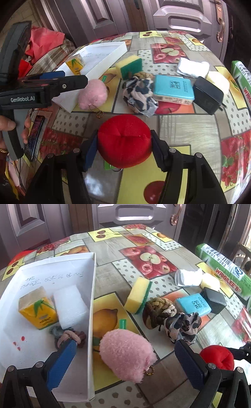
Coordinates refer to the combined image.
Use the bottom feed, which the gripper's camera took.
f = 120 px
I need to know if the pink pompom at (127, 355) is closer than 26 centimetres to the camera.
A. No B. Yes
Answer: B
